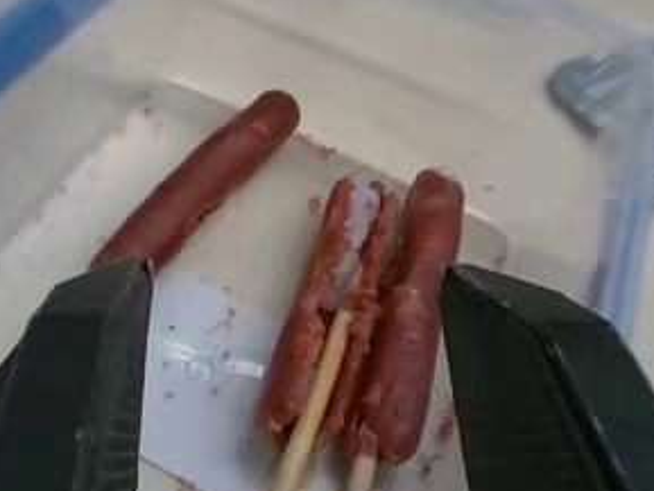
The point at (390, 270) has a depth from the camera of 23.1 centimetres.
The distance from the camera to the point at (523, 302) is 8.6 centimetres.
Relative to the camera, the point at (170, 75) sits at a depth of 27.6 centimetres.
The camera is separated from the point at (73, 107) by 25.1 centimetres.
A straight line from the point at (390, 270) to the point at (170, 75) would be 9.9 centimetres long.
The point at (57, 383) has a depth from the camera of 7.1 centimetres.
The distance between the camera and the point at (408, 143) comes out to 28.5 centimetres.
